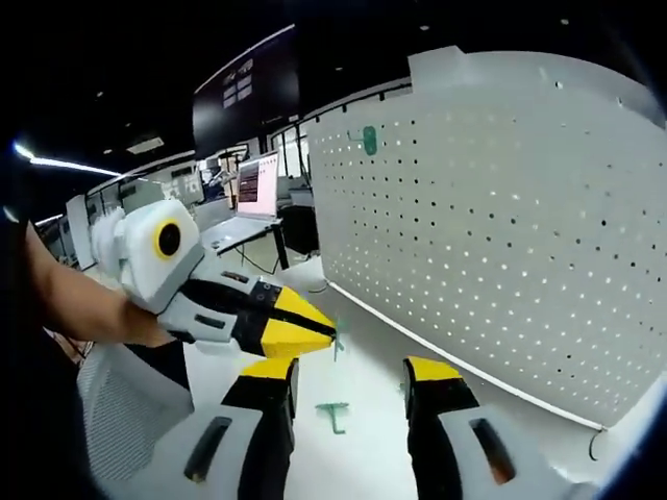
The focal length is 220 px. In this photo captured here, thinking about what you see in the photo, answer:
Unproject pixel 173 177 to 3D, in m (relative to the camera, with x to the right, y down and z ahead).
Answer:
(-4.438, -2.022, 4.098)

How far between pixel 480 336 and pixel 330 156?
0.38m

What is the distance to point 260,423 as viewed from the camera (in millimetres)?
53

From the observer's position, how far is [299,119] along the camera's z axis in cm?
48.7

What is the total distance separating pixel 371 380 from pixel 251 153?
4850 millimetres

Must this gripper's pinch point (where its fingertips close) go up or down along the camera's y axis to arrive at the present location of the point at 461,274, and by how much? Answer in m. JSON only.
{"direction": "up", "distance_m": 0.033}

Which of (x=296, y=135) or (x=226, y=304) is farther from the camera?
(x=296, y=135)

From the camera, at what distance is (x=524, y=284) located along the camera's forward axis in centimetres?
18.0

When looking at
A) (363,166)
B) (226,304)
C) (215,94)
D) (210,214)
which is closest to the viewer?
(226,304)

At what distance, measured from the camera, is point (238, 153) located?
4284 millimetres

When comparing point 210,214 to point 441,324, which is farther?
point 210,214

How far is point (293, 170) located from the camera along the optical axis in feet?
16.81

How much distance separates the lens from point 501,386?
0.22 meters

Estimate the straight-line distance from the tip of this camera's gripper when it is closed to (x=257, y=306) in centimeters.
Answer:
8.0

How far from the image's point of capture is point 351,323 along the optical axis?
16.02 inches

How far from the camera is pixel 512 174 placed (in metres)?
0.16

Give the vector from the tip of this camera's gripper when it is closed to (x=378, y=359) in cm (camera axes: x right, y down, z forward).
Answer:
(4.0, 10.8, 19.1)

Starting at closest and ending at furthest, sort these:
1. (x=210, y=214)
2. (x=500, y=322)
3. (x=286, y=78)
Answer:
1. (x=500, y=322)
2. (x=286, y=78)
3. (x=210, y=214)

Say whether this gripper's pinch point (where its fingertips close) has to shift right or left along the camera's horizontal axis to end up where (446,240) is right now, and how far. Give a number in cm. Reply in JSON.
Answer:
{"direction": "right", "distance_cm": 11.2}

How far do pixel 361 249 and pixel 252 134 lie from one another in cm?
51.6

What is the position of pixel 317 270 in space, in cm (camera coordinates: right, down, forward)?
(-8.1, 3.9, 61.5)

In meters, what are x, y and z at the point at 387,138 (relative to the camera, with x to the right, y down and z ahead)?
(0.056, -0.162, 0.267)

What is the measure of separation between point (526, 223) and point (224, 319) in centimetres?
27.5

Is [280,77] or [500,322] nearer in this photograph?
[500,322]

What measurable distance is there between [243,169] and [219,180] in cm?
389.3

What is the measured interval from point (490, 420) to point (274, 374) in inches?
3.42

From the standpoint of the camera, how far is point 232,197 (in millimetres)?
4145
